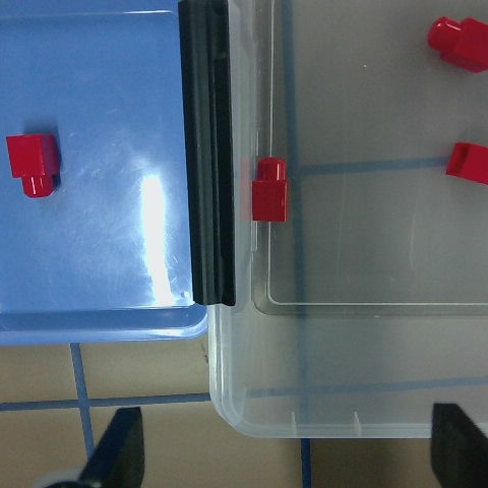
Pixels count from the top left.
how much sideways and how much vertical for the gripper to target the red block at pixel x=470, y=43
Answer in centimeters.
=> 17.7 centimetres to the right / 20.4 centimetres up
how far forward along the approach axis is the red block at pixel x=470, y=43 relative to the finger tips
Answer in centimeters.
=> ~26.0 centimetres
